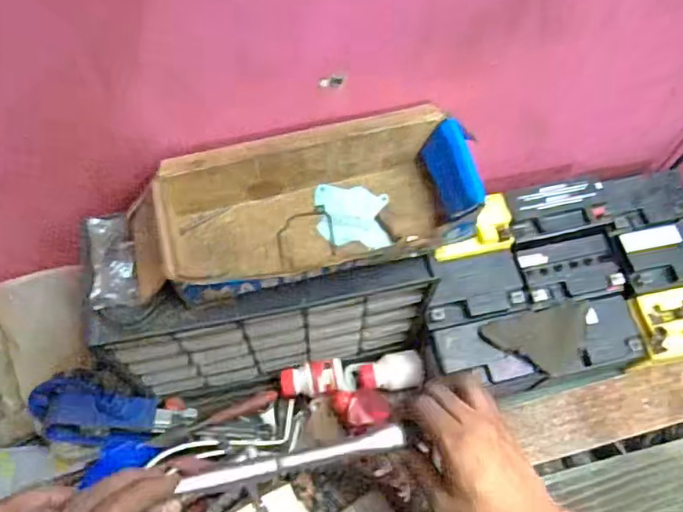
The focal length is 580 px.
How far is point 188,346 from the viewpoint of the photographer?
511 millimetres

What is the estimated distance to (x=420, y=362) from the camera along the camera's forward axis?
633 mm

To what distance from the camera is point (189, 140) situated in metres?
0.50

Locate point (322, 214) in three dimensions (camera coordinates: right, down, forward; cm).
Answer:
(-1.7, -3.6, 51.2)

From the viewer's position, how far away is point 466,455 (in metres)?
0.43

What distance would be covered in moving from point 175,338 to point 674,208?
56.0cm

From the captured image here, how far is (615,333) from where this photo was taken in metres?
0.61

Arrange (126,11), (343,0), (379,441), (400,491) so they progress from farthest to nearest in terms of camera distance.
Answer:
(400,491) → (379,441) → (343,0) → (126,11)

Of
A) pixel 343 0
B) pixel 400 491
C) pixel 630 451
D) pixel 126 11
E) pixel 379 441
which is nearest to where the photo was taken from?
pixel 126 11

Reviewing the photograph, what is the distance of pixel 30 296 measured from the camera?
0.60m

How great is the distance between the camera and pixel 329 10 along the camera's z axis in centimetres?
43.4

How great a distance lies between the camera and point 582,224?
2.077 ft

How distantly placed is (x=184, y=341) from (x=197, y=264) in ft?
0.23

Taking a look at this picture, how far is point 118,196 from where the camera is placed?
55.5 centimetres

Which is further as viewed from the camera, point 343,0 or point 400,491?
point 400,491

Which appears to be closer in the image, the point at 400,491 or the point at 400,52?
the point at 400,52

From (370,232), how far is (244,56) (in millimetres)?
175

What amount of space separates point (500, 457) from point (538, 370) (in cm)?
16.3

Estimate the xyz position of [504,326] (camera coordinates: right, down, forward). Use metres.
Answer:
(0.167, 0.072, 0.595)

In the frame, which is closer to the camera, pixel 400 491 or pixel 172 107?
pixel 172 107

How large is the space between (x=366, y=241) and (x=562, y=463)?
0.35 m

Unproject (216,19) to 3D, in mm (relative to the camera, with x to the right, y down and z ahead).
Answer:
(-89, -169, 413)

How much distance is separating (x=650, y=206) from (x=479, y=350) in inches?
10.84
